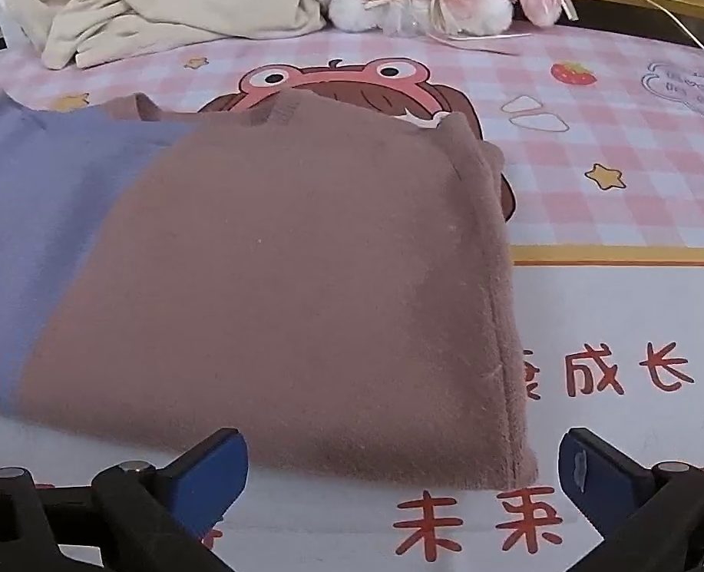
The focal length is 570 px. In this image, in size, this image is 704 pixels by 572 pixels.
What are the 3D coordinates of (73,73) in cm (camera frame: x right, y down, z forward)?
(-25.9, -19.5, 45.8)

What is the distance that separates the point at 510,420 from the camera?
20.0 cm

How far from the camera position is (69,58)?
0.466m

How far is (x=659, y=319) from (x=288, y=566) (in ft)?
0.655

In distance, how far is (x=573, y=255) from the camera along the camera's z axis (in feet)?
0.908

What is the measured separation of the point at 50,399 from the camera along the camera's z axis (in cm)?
21.1

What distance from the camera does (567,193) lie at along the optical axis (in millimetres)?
311

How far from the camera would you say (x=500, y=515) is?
0.191m

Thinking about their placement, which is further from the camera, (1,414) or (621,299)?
(621,299)

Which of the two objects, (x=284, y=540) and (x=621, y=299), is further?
(x=621, y=299)

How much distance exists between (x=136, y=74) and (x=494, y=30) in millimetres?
306

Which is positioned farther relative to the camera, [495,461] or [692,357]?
[692,357]

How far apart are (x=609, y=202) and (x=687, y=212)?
5.2 centimetres

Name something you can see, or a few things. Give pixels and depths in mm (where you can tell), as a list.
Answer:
- mat [685,186]: 315 mm
- frog cartoon [334,77]: 410 mm
- two-tone garment [281,281]

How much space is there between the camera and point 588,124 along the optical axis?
0.362 metres

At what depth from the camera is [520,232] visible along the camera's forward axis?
0.953 feet

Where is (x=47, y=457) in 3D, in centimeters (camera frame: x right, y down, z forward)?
(-12.4, 6.8, 20.0)

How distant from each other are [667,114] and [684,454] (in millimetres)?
289
